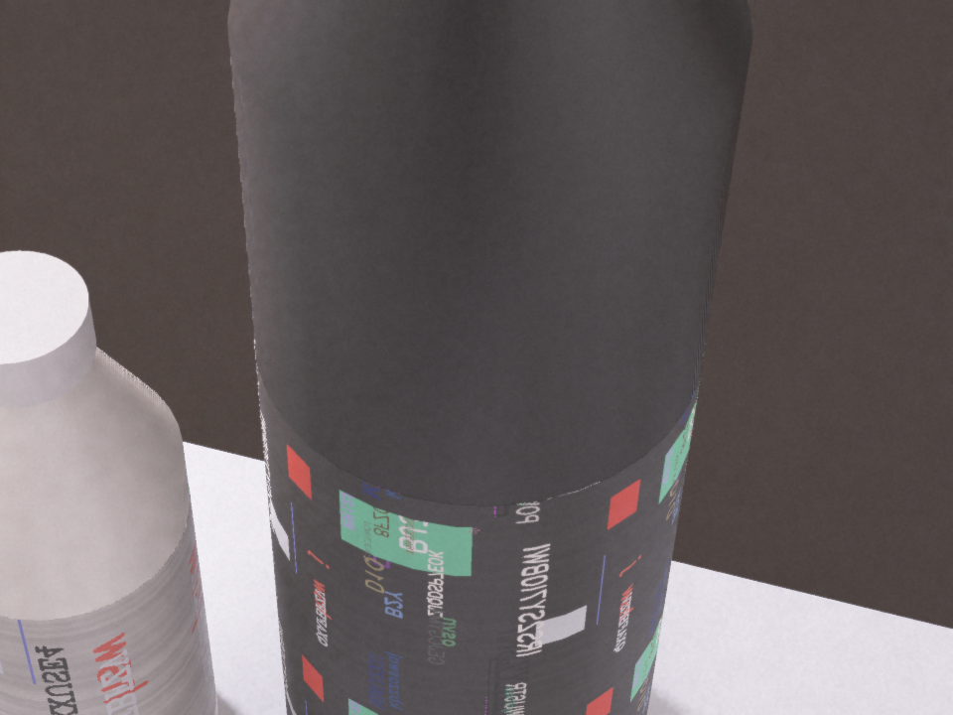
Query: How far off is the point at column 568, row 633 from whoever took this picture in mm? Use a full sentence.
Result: Measured from the camera, the point at column 568, row 633 is 413mm away.
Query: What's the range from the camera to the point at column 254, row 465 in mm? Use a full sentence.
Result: The point at column 254, row 465 lies at roughly 578mm from the camera.
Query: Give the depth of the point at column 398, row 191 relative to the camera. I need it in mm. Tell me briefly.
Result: The point at column 398, row 191 sits 320mm from the camera.
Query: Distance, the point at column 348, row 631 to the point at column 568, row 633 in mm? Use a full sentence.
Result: The distance separating the point at column 348, row 631 and the point at column 568, row 633 is roughly 45mm.
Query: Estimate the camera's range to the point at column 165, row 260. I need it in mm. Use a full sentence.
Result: Looking through the camera, the point at column 165, row 260 is about 1088mm away.
